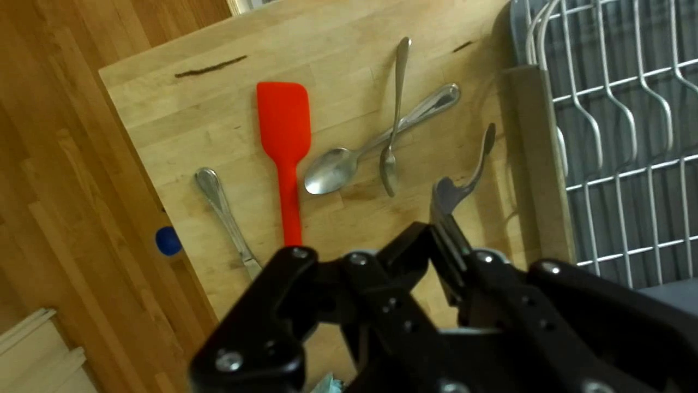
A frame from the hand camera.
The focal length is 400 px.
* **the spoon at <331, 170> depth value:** 17.2 inches
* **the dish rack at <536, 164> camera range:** 15.1 inches
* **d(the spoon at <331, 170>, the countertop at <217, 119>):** 5.5 inches
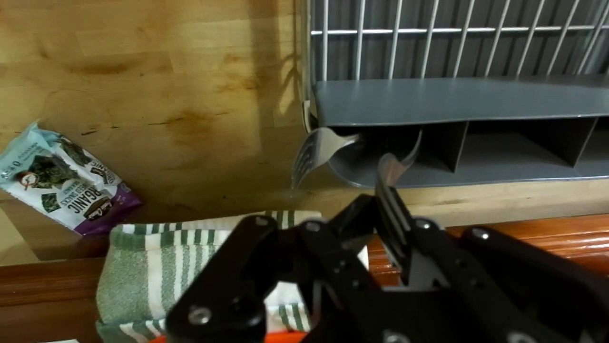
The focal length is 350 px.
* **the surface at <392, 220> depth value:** 5.5 inches
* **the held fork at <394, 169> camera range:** 7.4 inches
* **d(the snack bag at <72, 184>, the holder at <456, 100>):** 15.6 inches
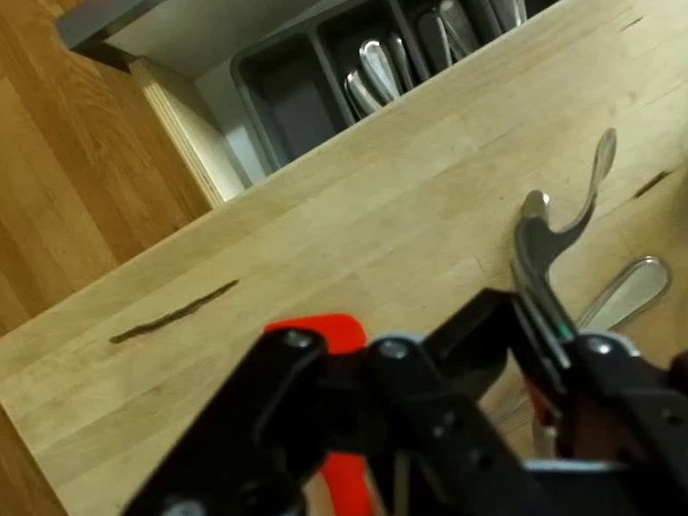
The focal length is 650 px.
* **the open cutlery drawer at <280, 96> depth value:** 21.1 inches
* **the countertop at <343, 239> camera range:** 13.9 inches
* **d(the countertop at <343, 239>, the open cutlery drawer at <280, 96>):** 8.9 inches
